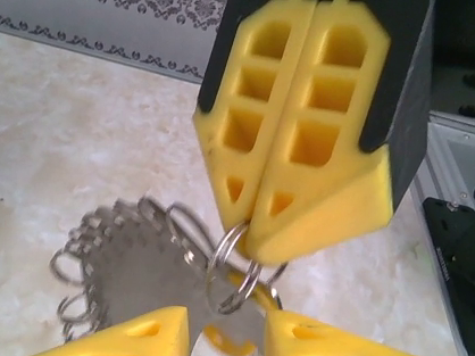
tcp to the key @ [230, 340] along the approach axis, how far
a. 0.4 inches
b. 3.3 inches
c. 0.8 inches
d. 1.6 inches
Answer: c
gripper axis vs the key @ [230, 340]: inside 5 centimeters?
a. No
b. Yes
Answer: b
